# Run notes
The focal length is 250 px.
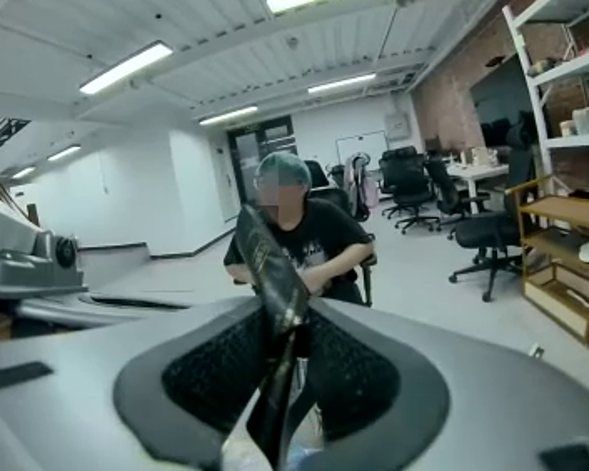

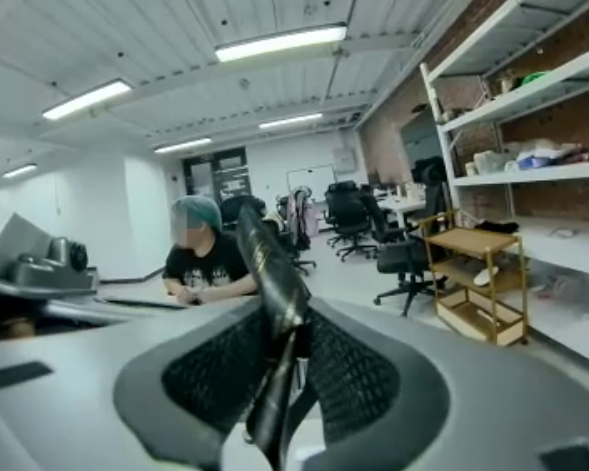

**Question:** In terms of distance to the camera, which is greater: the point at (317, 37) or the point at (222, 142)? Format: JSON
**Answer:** {"answer": "point at (222, 142)"}

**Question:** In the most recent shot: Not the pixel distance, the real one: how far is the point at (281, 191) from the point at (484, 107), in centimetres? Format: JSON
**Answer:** {"answer_cm": 401}

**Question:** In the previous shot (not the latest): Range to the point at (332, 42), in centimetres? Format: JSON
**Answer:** {"answer_cm": 286}

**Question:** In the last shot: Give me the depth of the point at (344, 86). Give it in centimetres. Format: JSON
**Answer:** {"answer_cm": 388}

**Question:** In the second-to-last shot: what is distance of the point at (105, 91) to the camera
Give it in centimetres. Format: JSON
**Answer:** {"answer_cm": 261}

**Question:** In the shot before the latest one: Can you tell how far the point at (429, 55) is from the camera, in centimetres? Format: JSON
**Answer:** {"answer_cm": 343}

